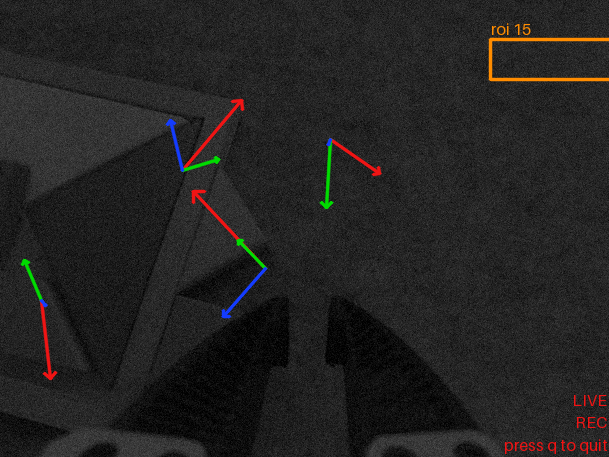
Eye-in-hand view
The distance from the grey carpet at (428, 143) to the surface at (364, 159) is 1.0 in.
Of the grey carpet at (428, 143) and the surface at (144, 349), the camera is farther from the grey carpet at (428, 143).
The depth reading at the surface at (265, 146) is 6.4 in.
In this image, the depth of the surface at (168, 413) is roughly 3.1 in.
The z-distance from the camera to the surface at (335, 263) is 5.9 in.
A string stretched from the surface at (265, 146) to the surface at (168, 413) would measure 4.2 in.
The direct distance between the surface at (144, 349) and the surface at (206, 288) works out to 1.1 in.
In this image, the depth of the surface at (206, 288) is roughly 5.8 in.
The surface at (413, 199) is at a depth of 6.2 in.
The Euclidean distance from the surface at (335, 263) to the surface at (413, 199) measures 1.5 in.
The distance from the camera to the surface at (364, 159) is 6.3 in.
